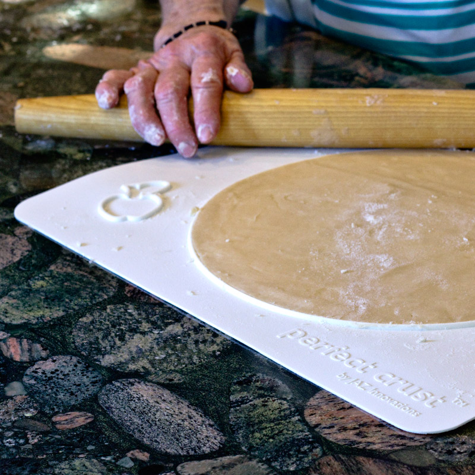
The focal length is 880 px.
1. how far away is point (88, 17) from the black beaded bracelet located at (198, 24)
roughly 27.0cm
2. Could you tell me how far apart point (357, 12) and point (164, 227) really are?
roughly 34.9cm
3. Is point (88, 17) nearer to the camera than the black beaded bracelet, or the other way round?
the black beaded bracelet
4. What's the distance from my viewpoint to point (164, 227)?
roughly 61.0cm
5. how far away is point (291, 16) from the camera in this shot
roughly 96.2cm
